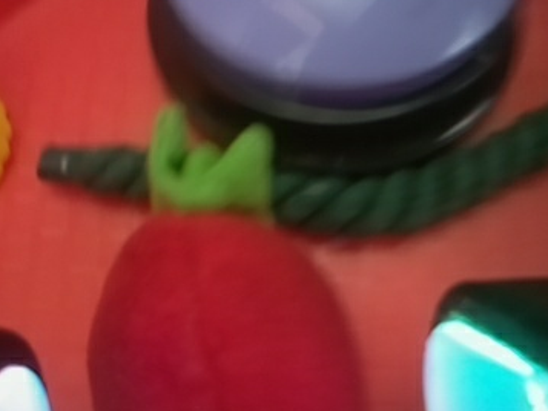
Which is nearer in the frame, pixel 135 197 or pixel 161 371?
pixel 161 371

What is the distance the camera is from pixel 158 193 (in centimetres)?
8.3

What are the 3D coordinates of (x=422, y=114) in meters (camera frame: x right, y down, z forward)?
(0.028, -0.017, 0.096)

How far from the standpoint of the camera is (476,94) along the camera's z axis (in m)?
0.10

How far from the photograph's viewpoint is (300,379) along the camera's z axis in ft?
0.22

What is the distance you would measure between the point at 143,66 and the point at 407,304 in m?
0.08

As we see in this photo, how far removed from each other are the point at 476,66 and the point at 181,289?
0.07m

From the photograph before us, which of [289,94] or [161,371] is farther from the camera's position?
[289,94]

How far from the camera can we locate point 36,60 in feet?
0.41

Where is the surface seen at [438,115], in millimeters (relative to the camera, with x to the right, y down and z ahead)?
(32, -17, 98)

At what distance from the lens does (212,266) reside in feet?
0.23

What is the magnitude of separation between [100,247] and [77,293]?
0.01 m

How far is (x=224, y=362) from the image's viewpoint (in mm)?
64

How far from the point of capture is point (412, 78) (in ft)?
0.29

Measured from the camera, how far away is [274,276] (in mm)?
71

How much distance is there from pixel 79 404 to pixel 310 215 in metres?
0.06

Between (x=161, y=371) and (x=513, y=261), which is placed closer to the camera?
(x=161, y=371)

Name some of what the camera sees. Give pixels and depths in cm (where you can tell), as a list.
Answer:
- ball (226,365): 6.4 cm
- green rope (453,183)
